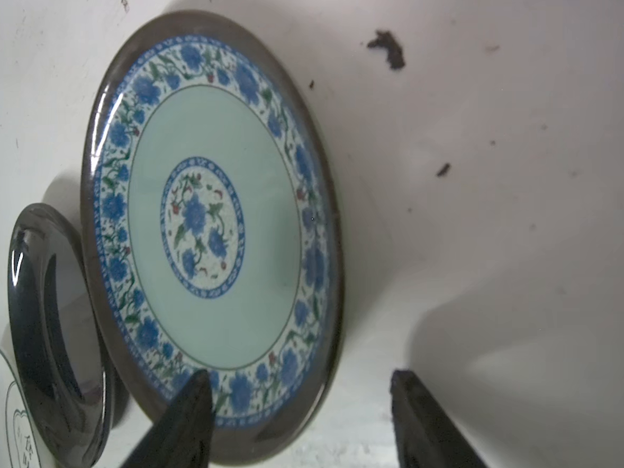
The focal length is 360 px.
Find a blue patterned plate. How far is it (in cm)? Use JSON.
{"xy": [212, 235], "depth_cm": 14.4}
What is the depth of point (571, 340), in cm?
7.6
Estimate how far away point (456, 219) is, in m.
0.089
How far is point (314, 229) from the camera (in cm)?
11.0
